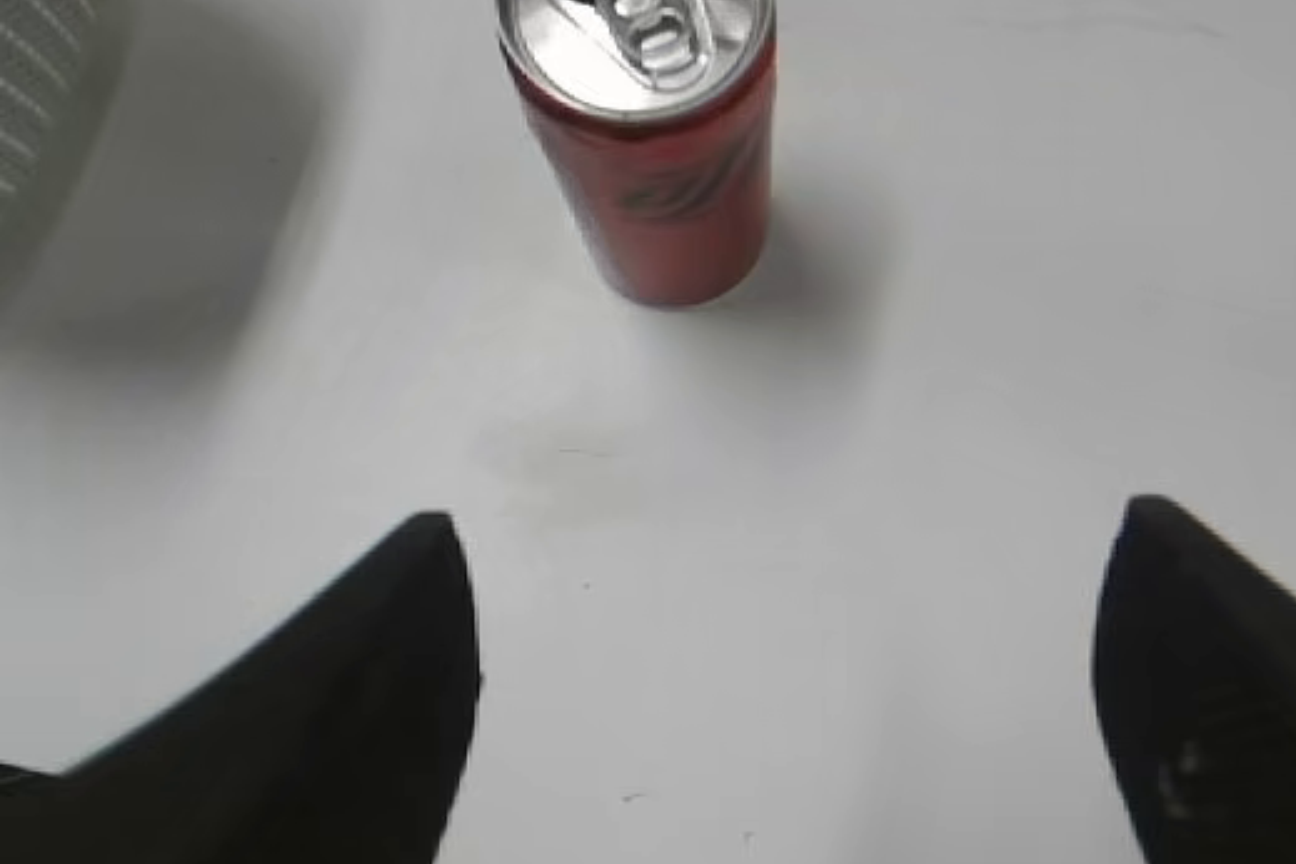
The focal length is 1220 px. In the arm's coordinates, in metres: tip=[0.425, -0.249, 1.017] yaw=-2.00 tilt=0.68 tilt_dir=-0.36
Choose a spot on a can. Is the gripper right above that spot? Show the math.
Can: at (643, 83)
Spot straight below the gripper: (825, 647)
Offset right in the picture ≈ -0.032 m
Offset up in the picture ≈ 0.103 m
Picture right, in the arm's axes = (cos(yaw), sin(yaw)) = (cos(-2.00), sin(-2.00)) = (-0.416, -0.909)
Picture up, in the arm's axes = (-sin(yaw), cos(yaw)) = (0.909, -0.416)
Move = offset right × picture right + offset up × picture up = -0.032 × (-0.416, -0.909) + 0.103 × (0.909, -0.416) = (0.107, -0.014) m
New position = tip + move = (0.425, -0.249) + (0.107, -0.014) = (0.532, -0.263) m
Length of the move = √(0.107² + (-0.014)²) = 0.108 m
Lined up (within 0.02 m)? 0.108 ≥ 0.02, so no
